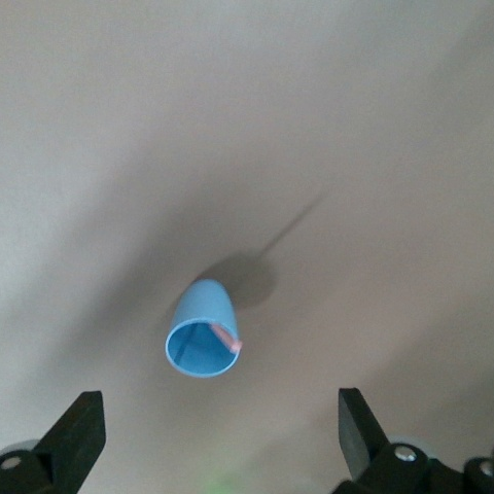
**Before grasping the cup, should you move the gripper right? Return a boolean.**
False

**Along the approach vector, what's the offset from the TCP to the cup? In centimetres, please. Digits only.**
31

